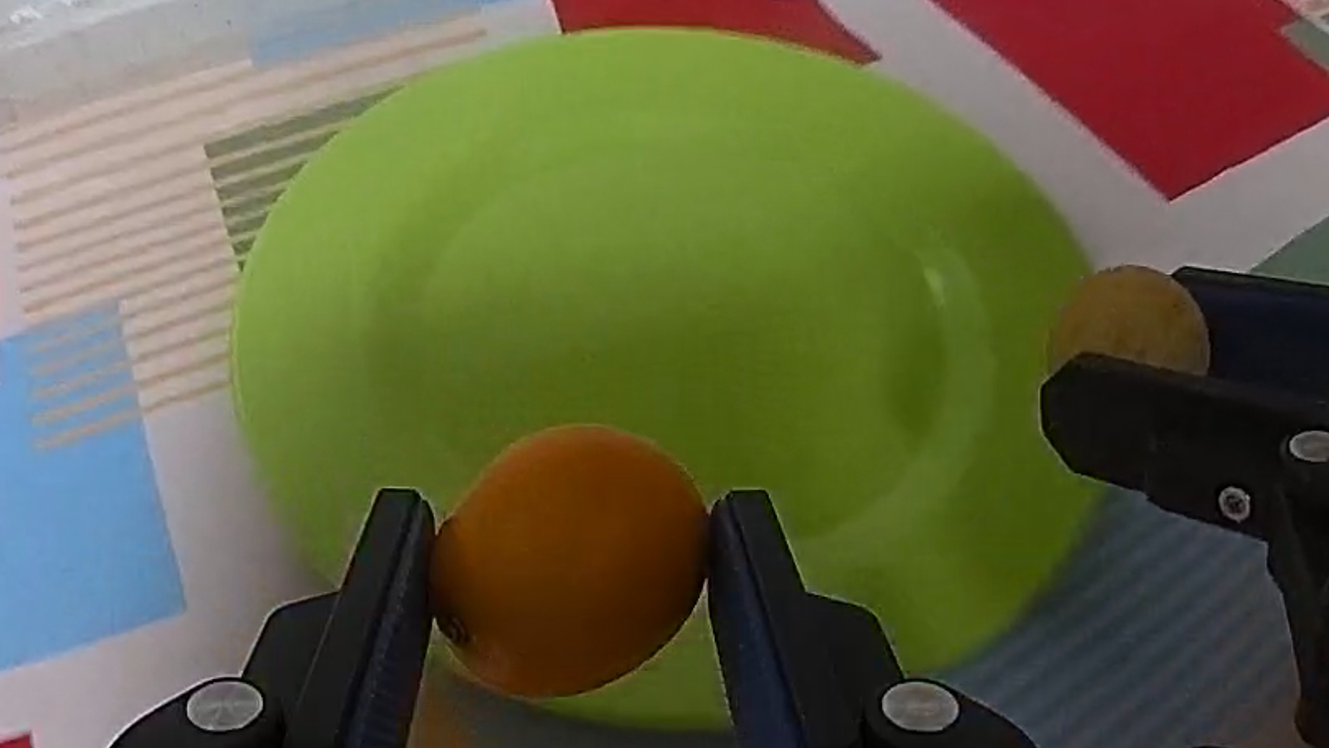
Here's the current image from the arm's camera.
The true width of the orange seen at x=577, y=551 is 0.034 m.
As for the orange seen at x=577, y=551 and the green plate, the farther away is the green plate.
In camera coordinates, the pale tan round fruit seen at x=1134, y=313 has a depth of 0.138 m.
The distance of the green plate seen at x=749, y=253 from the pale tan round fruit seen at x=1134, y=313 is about 0.138 m.
